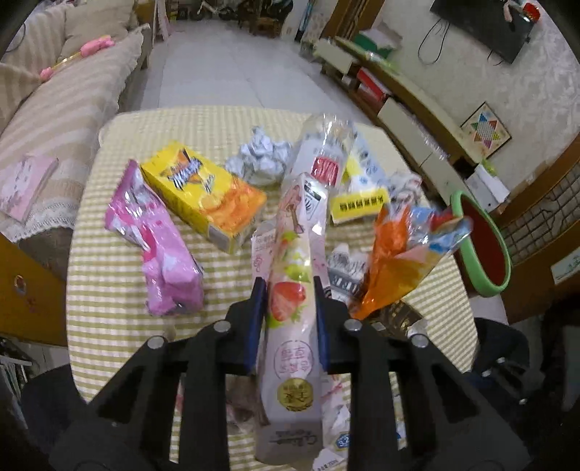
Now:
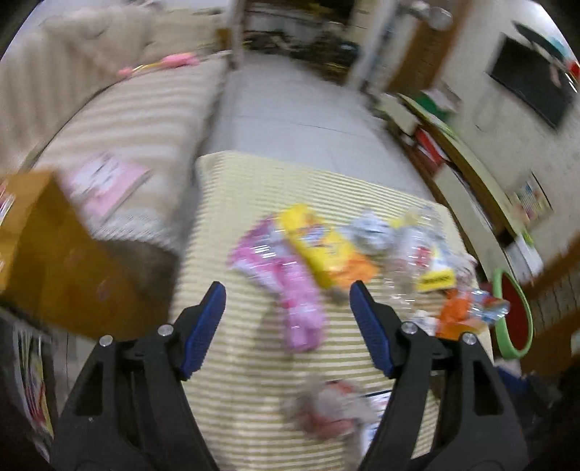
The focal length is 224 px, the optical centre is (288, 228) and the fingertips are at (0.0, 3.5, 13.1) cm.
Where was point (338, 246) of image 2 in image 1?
[212, 178]
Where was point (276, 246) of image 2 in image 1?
[141, 193]
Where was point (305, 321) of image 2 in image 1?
[165, 274]
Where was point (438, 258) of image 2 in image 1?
[359, 177]
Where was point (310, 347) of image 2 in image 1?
[179, 308]
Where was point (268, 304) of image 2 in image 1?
[141, 262]
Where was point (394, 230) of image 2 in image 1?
[290, 147]
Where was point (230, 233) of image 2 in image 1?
[111, 193]
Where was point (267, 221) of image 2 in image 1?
[131, 169]
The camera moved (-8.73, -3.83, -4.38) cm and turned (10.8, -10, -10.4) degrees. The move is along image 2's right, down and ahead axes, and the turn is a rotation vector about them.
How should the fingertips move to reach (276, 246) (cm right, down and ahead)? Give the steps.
Match in image 1: (141, 193)
Lens distortion: too large to triangulate
Depth by eye ≈ 24.5 cm
Right of the camera = (x - centre x) · depth / focal length = (276 - 288) · 24.5 / 224 = -1.3 cm
Down from the camera = (y - centre y) · depth / focal length = (246 - 228) · 24.5 / 224 = 2.0 cm
Offset = (right, down, depth) - fingertips = (-1.3, 2.0, 24.5) - (0.0, 3.5, 13.1) = (-1.3, -1.5, 11.4) cm
Would the fingertips close on that exact spot? no
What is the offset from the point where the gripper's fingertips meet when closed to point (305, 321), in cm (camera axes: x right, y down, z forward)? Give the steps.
Match in image 1: (165, 274)
Lens distortion: too large to triangulate
Depth by eye ≈ 19.1 cm
Right of the camera ≈ 1.5 cm
Down from the camera ≈ 8.5 cm
Offset = (right, down, depth) - fingertips = (1.5, 8.5, 19.1) - (0.0, 3.5, 13.1) = (1.5, 5.0, 6.0) cm
Would the fingertips close on that exact spot? no
